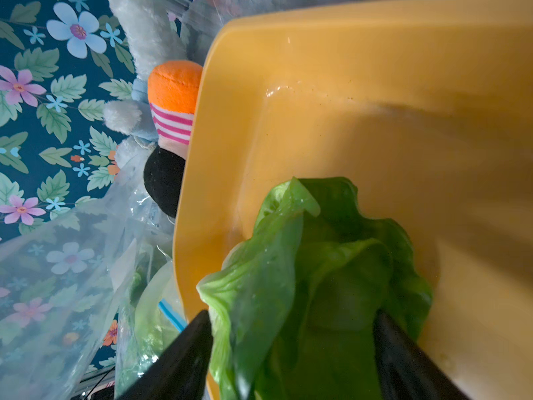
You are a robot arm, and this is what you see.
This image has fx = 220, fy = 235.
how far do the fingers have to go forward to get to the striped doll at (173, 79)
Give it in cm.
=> 17.4 cm
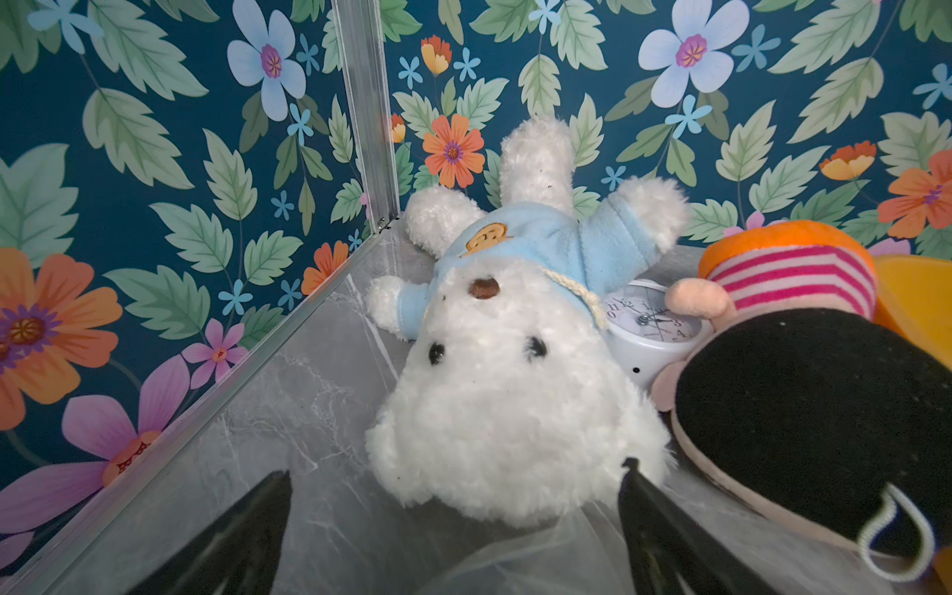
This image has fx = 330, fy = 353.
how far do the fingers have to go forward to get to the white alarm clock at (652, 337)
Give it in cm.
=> 12.3 cm
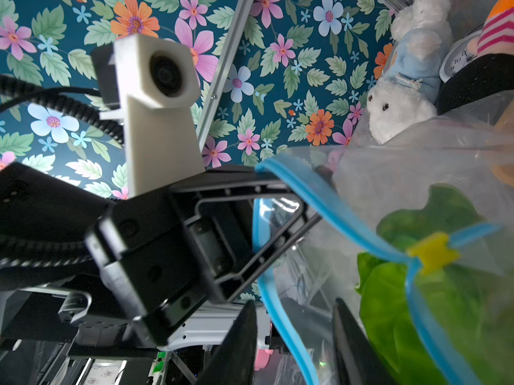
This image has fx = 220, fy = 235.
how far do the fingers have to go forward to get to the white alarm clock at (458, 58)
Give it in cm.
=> 33.3 cm
